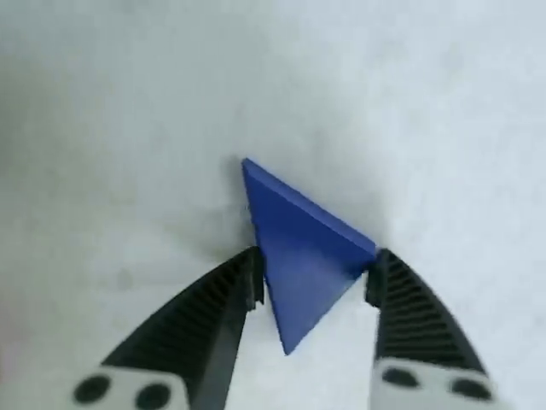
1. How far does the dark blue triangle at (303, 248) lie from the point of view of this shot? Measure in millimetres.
Looks like 114mm.
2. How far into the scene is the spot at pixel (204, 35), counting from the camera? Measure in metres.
The depth is 0.093m.
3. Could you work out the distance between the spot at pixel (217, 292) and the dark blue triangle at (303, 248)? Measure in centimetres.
My estimate is 2.8cm.
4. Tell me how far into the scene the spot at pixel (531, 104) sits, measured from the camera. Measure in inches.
3.9in or so.
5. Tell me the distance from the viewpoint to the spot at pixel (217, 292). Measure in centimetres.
It's 10.3cm away.
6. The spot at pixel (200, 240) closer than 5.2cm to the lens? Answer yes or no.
no
